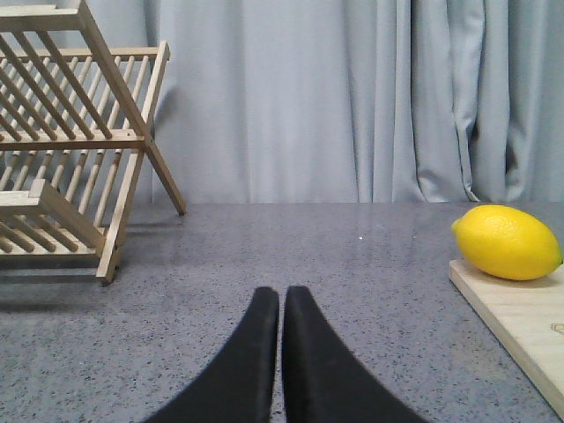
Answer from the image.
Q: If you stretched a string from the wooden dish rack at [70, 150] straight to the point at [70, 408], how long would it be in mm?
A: 357
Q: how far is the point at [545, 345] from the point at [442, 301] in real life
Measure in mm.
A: 109
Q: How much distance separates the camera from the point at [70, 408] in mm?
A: 271
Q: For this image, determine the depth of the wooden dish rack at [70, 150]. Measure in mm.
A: 546
